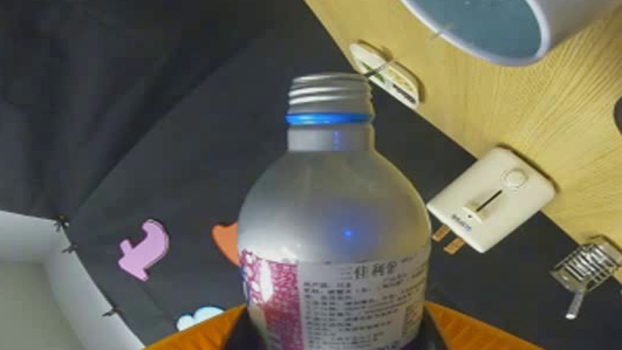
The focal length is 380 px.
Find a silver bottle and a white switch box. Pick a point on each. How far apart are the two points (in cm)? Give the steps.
Silver bottle: pixel (336, 244), depth ≈ 9.8 cm
White switch box: pixel (503, 191), depth ≈ 42.6 cm
Gap across the image ≈ 21.3 cm
Depth gap = 42.6 − 9.8 = 32.8 cm
Distance = √(gap across the image² + depth gap²) = √(21.3² + 32.8²) = 39.1 cm
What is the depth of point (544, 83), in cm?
22.8
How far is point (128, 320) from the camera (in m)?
1.08
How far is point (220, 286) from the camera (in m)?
0.98
